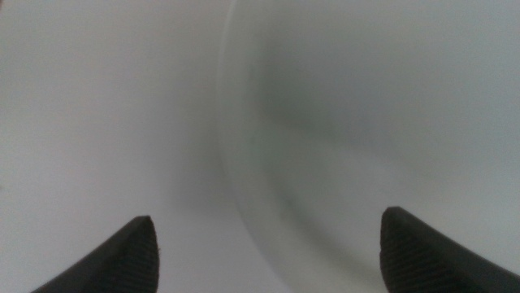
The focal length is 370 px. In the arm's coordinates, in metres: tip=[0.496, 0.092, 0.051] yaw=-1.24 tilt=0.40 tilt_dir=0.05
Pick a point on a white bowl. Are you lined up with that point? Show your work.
White bowl: pixel (369, 86)
Where the gripper would land: (265, 221)
Gap right in the image ~ 0.044 m
Gap up in the image ~ 0.052 m
Image right, in the arm's axes = (cos(yaw), sin(yaw)) = (cos(-1.24), sin(-1.24)) = (0.325, -0.946)
Image up, in the arm's axes = (-sin(yaw), cos(yaw)) = (0.946, 0.325)
Move = gap right * image right + gap up * image up = 0.044 * (0.325, -0.946) + 0.052 * (0.946, 0.325) = (0.063, -0.025) m
Target = tip + move = (0.496, 0.092) + (0.063, -0.025) = (0.559, 0.067) m
Length of the move = sqrt(0.063**2 + (-0.025)**2) = 0.068 m
Lined up (within 0.02 m)? 0.068 >= 0.02, so no
